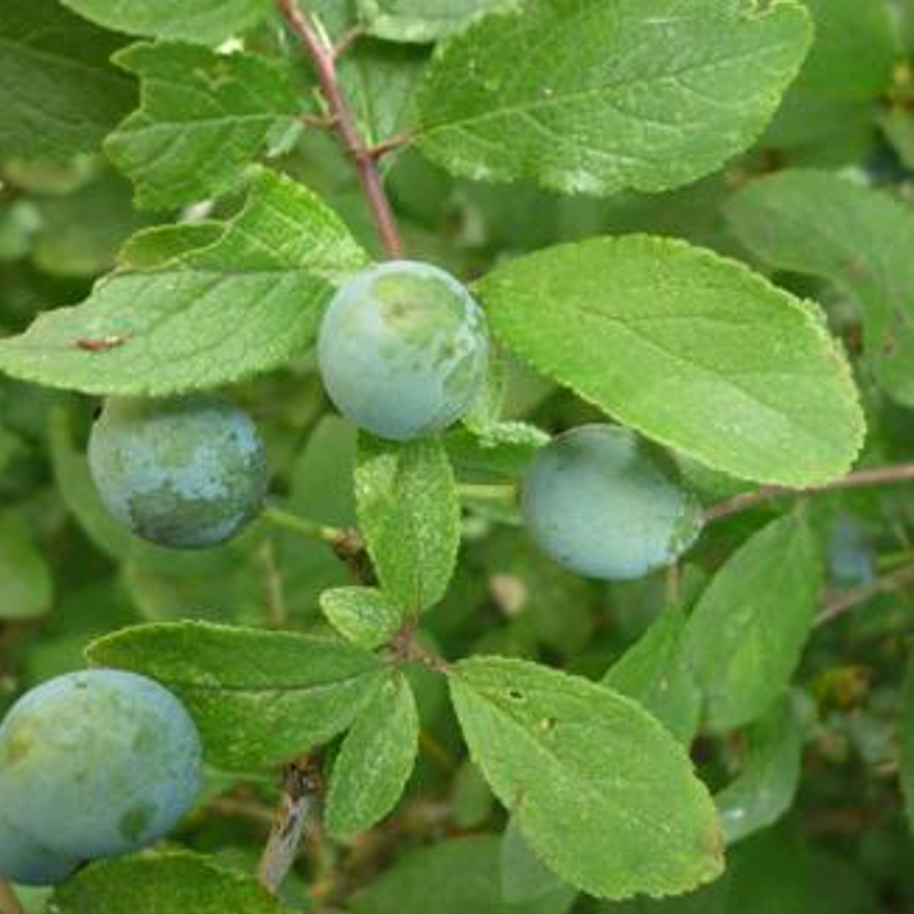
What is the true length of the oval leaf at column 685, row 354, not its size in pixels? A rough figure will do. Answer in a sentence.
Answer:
I make the oval leaf at column 685, row 354 about 3 centimetres.
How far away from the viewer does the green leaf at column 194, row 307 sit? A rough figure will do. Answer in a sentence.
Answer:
I'd say 19 centimetres.
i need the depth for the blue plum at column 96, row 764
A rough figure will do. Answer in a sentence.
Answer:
It's about 18 centimetres away.
